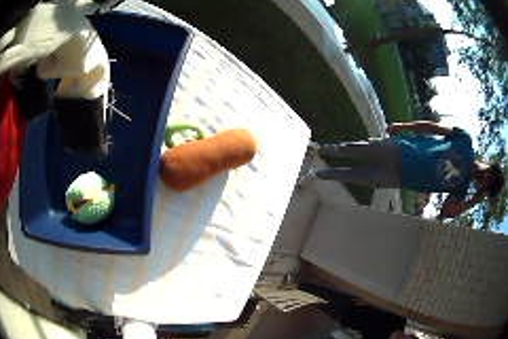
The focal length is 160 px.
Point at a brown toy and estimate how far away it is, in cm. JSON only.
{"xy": [189, 164], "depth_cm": 25.0}
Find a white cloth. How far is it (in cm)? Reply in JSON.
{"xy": [212, 232], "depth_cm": 36.3}
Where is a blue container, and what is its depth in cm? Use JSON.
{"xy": [147, 47], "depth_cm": 23.3}
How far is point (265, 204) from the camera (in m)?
0.446
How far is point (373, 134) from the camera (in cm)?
281.1
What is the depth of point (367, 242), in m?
1.231
